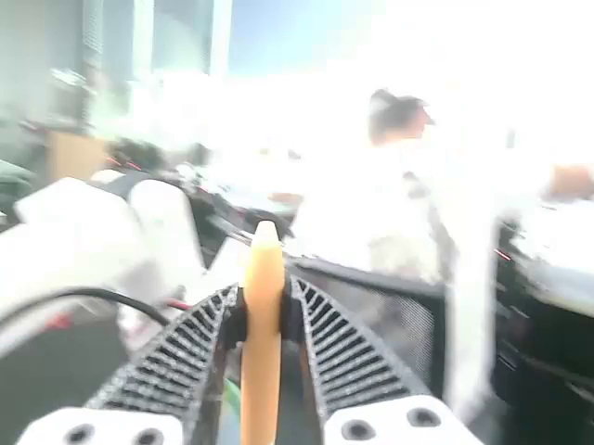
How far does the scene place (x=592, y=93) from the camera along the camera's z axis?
146.9 cm
